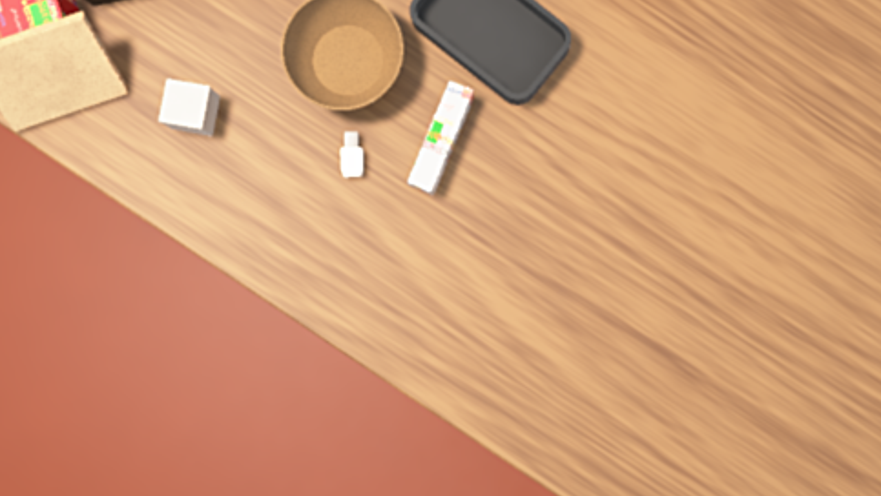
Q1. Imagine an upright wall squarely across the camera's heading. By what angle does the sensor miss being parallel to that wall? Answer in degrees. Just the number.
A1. 84

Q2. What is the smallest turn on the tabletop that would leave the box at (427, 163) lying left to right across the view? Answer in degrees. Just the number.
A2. 68

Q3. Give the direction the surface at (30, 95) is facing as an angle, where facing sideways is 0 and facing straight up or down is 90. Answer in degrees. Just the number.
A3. 37

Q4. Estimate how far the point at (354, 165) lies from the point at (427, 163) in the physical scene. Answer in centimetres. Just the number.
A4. 7

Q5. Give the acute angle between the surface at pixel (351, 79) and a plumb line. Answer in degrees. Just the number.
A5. 90

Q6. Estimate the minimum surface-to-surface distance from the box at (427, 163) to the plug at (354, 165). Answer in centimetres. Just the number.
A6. 5

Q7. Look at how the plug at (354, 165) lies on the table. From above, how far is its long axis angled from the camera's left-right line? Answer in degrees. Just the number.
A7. 88

